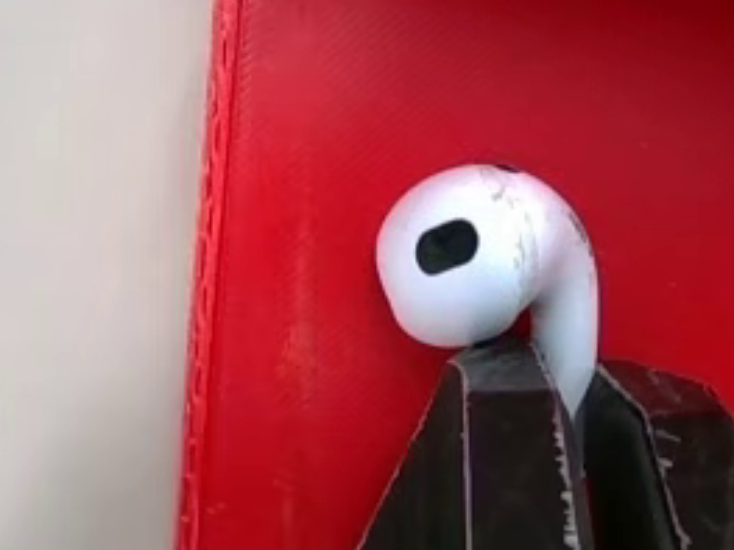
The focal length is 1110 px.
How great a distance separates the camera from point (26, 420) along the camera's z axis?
104 mm

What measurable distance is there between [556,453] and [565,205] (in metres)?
0.030

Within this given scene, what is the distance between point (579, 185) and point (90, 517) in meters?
0.056

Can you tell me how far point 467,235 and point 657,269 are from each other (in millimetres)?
23

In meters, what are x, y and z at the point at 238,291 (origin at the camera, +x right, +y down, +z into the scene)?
(-0.012, 0.002, 0.104)

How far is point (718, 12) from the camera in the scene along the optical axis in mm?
102

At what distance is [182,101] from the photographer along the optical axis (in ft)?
0.334

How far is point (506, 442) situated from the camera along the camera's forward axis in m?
0.075

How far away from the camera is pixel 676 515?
69mm

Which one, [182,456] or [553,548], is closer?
[553,548]

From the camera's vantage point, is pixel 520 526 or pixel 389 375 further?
pixel 389 375

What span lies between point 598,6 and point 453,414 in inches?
1.70

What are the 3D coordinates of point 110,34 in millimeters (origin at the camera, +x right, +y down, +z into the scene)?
(-22, -21, 101)

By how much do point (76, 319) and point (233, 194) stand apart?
0.72 inches

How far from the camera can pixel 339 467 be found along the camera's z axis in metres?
0.106

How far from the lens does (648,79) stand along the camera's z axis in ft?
0.337

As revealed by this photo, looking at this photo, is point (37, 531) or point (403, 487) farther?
point (37, 531)

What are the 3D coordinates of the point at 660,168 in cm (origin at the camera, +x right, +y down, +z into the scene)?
(2.8, -1.0, 10.4)

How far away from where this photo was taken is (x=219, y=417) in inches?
4.13

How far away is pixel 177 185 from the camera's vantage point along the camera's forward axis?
0.337 feet

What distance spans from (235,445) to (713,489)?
0.049 meters
